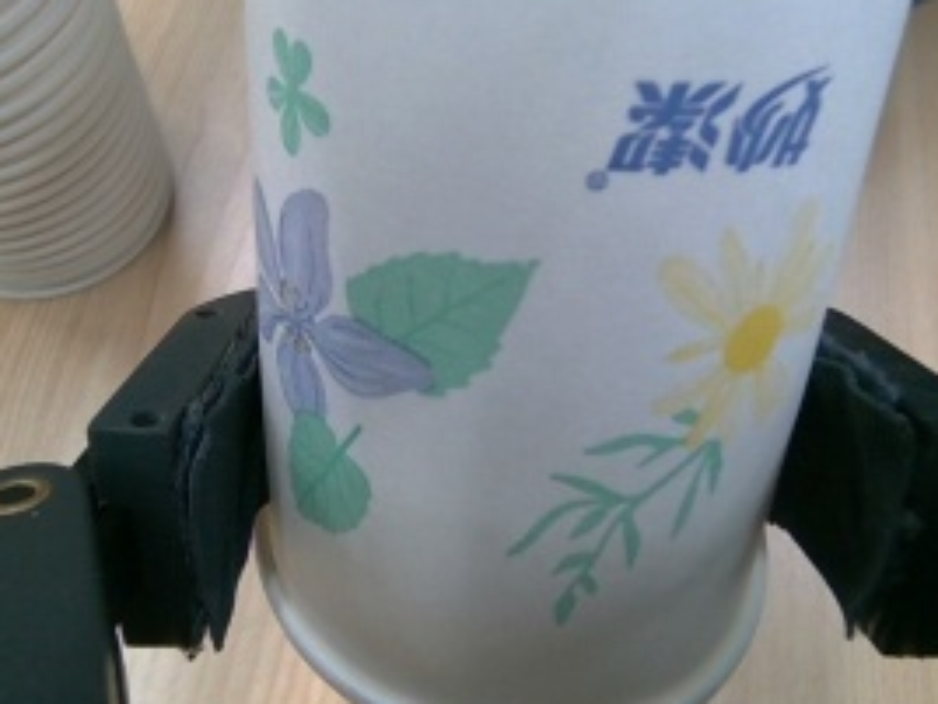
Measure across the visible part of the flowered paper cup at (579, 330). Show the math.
True span: about 5.3 cm
Edge pixels: (260, 330), (817, 330)
Span in pixels = 817 - 260 = 557 px
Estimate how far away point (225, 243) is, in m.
0.220
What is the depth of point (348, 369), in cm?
6.8
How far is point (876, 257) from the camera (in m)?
0.242
